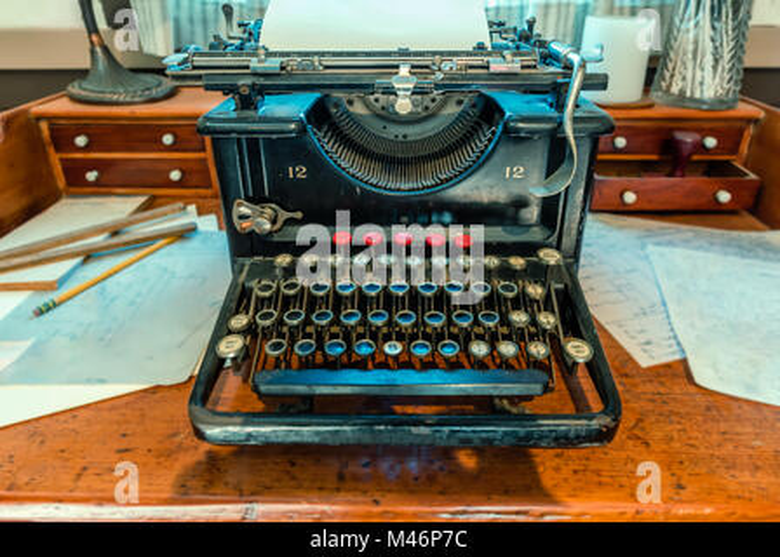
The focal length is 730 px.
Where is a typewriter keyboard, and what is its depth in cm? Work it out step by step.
Pixel: (404, 333)
Edges: (220, 340), (575, 329)
Apparent size = sqrt((575 - 220)^2 + (340 - 329)^2) = 355 px
Real size: about 24.2 cm
Depth = focal length * real size / apparent size = 730 * 24.2 / 355 = 49.8 cm
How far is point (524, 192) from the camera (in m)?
0.52
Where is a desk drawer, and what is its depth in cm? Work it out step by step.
Pixel: (672, 190)
Edges: (594, 188), (759, 187)
Apparent size = sqrt((759 - 594)^2 + (188 - 187)^2) = 165 px
Real size: about 15.8 cm
Depth = focal length * real size / apparent size = 730 * 15.8 / 165 = 69.9 cm
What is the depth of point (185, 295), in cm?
57.4
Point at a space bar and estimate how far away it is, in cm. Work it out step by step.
Pixel: (401, 383)
Edges: (255, 383), (547, 380)
Apparent size = sqrt((547 - 255)^2 + (383 - 380)^2) = 292 px
Real size: about 17.8 cm
Depth = focal length * real size / apparent size = 730 * 17.8 / 292 = 44.5 cm
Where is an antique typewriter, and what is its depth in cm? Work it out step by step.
Pixel: (404, 246)
Edges: (342, 51), (467, 444)
Apparent size = sqrt((467 - 342)^2 + (444 - 51)^2) = 412 px
Real size: about 28.5 cm
Depth = focal length * real size / apparent size = 730 * 28.5 / 412 = 50.5 cm
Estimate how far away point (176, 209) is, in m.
0.70
